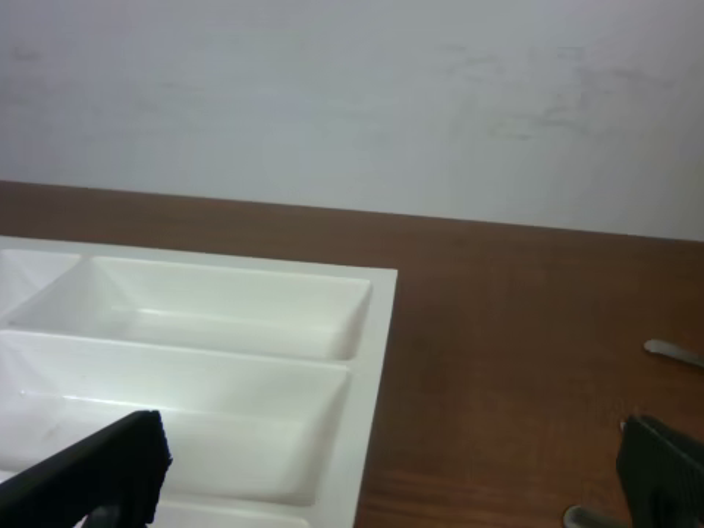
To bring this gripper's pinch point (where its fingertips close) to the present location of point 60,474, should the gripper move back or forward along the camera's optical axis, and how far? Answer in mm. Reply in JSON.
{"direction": "back", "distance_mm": 25}

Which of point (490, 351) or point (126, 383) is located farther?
point (490, 351)

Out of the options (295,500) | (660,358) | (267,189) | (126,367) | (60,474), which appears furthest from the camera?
(267,189)

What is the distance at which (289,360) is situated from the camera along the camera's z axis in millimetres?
306

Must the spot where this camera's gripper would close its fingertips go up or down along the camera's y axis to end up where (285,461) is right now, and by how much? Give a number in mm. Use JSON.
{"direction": "down", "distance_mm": 87}

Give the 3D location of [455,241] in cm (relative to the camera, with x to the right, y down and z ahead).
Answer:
(12.3, -2.7, 55.5)

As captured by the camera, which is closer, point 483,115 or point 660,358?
point 660,358

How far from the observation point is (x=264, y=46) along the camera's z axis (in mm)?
568

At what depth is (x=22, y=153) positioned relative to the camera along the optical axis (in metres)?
0.686

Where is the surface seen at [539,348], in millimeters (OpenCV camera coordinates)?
(156, 70, 384)

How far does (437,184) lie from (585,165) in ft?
0.589

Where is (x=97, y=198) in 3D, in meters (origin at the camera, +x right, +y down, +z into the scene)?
(-0.335, -0.087, 0.656)

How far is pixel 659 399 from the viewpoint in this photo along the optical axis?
33.1cm

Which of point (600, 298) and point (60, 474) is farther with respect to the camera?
point (600, 298)

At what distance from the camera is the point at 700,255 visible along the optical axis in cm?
52.5

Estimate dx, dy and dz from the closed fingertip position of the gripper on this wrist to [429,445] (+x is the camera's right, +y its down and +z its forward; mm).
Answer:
(43, 82, 207)

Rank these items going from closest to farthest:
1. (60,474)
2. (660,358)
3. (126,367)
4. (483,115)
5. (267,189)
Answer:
(60,474) → (126,367) → (660,358) → (483,115) → (267,189)

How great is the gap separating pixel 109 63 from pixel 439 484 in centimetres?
61.8

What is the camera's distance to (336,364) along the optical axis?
30.2 centimetres

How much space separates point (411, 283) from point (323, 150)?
23.4cm

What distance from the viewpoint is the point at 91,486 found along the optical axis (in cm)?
7.6

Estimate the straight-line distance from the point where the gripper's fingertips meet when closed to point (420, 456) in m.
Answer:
0.220

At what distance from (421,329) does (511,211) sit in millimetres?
267

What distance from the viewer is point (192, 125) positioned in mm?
628

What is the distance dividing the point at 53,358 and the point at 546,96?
0.531 meters

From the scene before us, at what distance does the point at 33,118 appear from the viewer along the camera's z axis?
661 mm

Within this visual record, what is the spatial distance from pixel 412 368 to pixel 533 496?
125 mm
